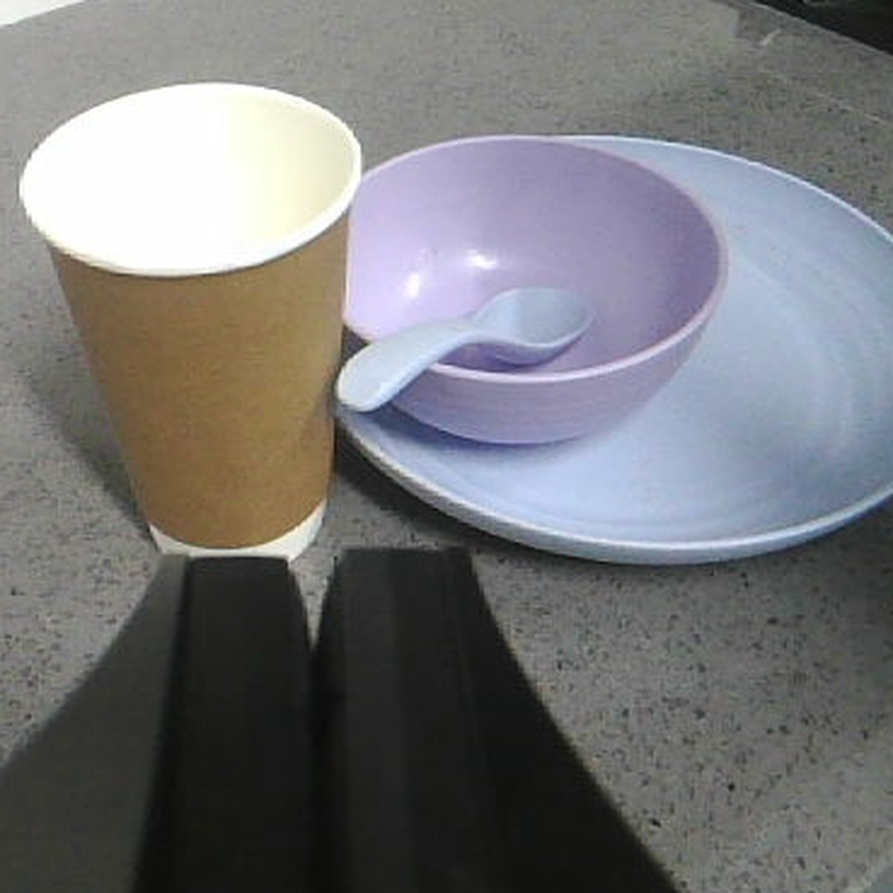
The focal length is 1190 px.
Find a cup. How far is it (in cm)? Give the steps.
Position in the image: (187, 206)
Endpoints: (155, 542), (199, 84)
Size in the image = √((199 - 155)² + (542 - 84)²) = 460 px
Physical size ≈ 14.1 cm
Distance = focal length × physical size / size in the image = 1190 × 14.1 / 460 = 36.5 cm
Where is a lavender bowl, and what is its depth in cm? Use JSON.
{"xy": [473, 219], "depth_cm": 45.0}
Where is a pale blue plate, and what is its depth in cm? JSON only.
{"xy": [816, 395], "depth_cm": 41.3}
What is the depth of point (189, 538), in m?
0.36
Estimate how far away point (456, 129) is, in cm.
57.4
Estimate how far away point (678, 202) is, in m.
0.41
